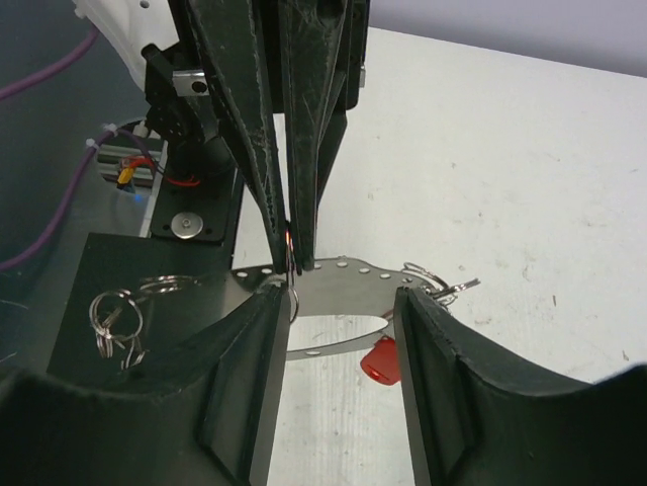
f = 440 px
(1) The surface at (x=71, y=84) and the surface at (x=145, y=454): which of them is farther from the lens?
Solution: The surface at (x=71, y=84).
(2) From the camera, how far is the surface at (x=366, y=446)?
Solution: Around 0.377 metres.
(3) Estimate the distance between the camera and the surface at (x=499, y=77).
Solution: Around 0.613 metres.
